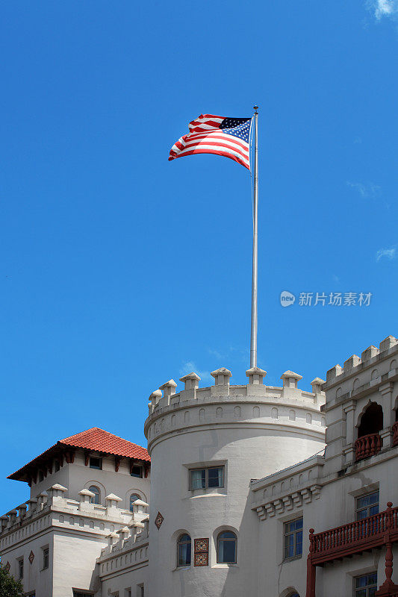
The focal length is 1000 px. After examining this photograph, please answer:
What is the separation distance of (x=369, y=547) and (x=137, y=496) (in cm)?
2654

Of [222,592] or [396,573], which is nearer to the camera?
[396,573]

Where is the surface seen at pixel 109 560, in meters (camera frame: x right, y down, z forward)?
(-4.29, 12.52, 47.84)

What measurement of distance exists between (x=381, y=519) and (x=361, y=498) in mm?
2484

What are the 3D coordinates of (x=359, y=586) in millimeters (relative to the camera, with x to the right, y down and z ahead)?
(5115, 9172, 31859)

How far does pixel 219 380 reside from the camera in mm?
40500

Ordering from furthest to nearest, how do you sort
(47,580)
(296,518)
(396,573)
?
(47,580) → (296,518) → (396,573)

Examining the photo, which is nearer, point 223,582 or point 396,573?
point 396,573

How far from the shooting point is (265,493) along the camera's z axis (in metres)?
37.8

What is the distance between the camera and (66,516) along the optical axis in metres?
49.2

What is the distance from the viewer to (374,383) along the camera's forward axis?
32.6 meters

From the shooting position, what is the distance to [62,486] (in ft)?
166

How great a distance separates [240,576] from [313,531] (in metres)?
5.14

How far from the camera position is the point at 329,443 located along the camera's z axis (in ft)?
114

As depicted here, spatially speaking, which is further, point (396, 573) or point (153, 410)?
point (153, 410)

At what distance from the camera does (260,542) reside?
124ft

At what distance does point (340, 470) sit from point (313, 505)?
2062 mm

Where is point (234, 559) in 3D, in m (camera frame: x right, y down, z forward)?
(1.36, 9.90, 37.94)

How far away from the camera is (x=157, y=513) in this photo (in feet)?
133

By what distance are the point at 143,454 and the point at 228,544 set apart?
1844cm

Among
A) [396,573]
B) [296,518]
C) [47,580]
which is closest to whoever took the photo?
[396,573]

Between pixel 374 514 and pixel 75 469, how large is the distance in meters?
25.7

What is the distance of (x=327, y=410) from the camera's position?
35062mm
